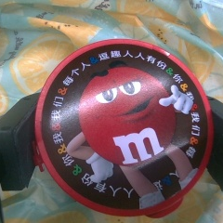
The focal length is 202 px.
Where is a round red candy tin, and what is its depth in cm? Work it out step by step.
Pixel: (123, 127)
Edges: (35, 123), (211, 131)
Size in pixels = sqrt((211 - 35)**2 + (131 - 123)**2) = 176 px
Actual size ~ 7.1 cm
Distance from the camera = focal length * actual size / size in pixels = 202 * 7.1 / 176 = 8.1 cm
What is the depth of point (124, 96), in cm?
8.0
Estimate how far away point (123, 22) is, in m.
0.15
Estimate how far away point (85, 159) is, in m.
0.07
